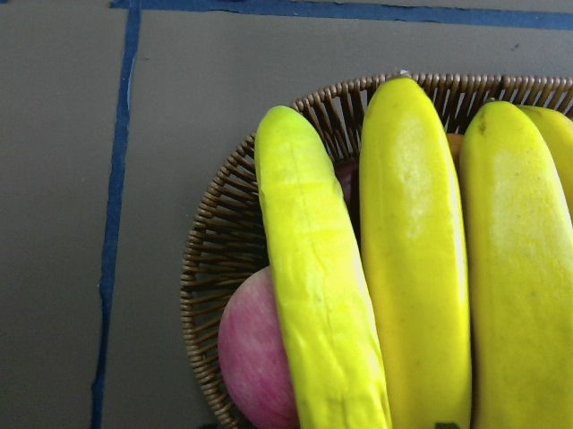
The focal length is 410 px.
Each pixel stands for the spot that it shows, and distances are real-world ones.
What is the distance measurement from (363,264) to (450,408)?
0.06 m

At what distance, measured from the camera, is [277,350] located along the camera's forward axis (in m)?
0.17

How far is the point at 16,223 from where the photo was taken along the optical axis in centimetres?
28.0

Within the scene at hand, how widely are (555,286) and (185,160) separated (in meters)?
0.21

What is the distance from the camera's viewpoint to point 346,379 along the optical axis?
0.14 metres

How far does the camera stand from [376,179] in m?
0.17

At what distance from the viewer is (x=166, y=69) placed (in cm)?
27.1

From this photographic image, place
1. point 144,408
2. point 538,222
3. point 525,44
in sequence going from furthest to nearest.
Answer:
point 144,408
point 525,44
point 538,222

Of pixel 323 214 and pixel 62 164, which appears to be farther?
pixel 62 164

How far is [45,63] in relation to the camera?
27.8 cm

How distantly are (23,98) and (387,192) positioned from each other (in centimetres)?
25.7

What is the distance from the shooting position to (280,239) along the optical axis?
0.516 ft

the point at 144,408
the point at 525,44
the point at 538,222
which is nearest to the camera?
the point at 538,222

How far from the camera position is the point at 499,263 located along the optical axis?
0.491 feet

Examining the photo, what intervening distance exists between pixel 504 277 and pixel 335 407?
75mm

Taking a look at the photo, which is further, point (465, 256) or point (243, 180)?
point (243, 180)

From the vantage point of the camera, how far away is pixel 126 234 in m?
0.27

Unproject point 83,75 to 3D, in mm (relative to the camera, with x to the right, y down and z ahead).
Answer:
(-136, -92, 276)

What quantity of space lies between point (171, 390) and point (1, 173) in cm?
18.6

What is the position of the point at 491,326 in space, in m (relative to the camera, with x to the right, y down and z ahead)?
(0.073, 0.041, 0.148)

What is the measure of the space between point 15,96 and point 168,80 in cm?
10.8

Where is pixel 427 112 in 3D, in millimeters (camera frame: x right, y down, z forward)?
(56, -41, 167)
